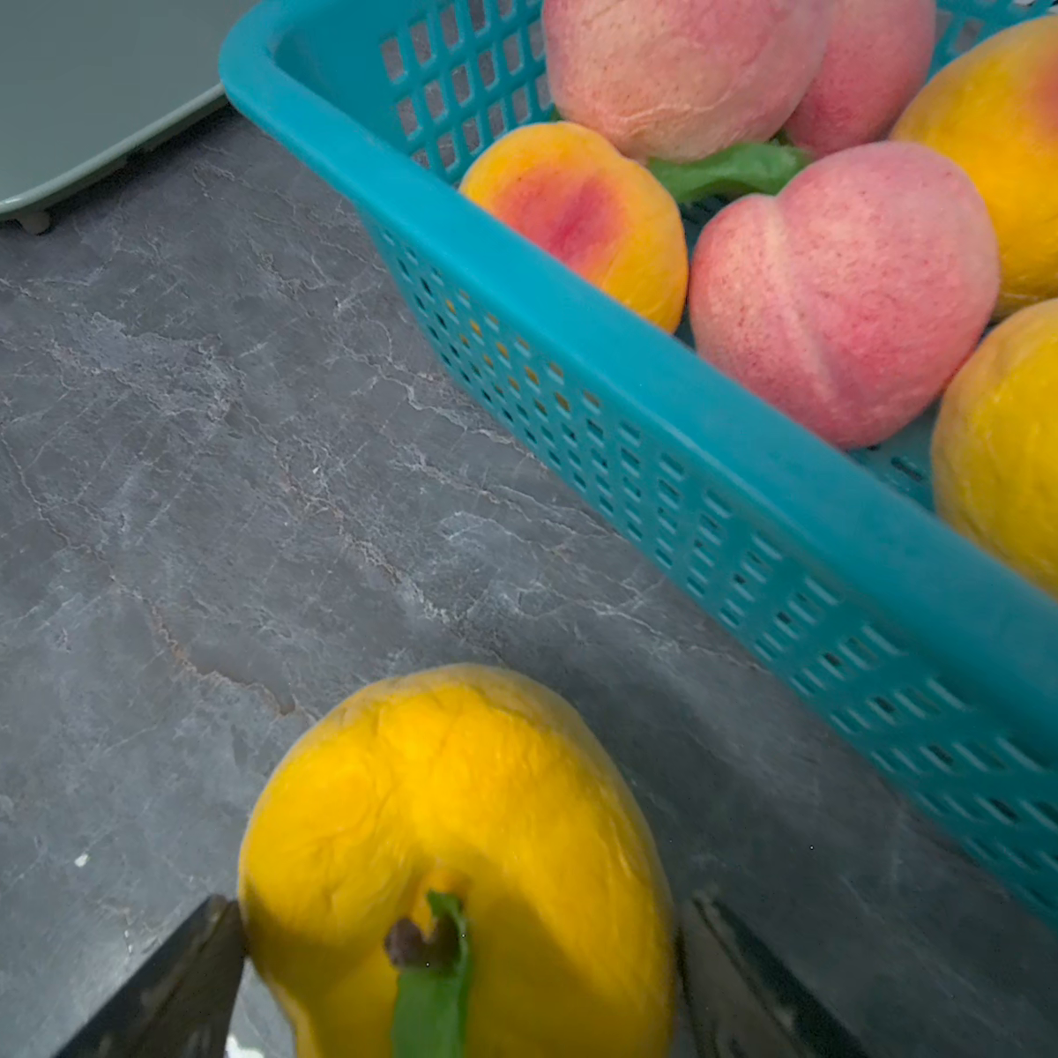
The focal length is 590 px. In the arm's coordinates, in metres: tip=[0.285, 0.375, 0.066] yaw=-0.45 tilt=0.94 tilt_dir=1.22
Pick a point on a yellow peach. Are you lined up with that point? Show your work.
Yellow peach: pixel (450, 795)
Spot straight below the gripper: (464, 864)
Offset right in the image ≈ -0.001 m
Offset up in the image ≈ 0.009 m
Image right, in the arm's axes = (cos(yaw), sin(yaw)) = (cos(-0.45), sin(-0.45)) = (0.900, -0.435)
Image up, in the arm's axes = (-sin(yaw), cos(yaw)) = (0.435, 0.900)
Move = offset right × image right + offset up × image up = -0.001 × (0.900, -0.435) + 0.009 × (0.435, 0.900) = (0.003, 0.009) m
Goal = tip + move = (0.285, 0.375) + (0.003, 0.009) = (0.288, 0.384) m
Length of the move = √(0.003² + 0.009²) = 0.009 m
Lined up (within 0.02 m)? 0.009 < 0.02, so yes
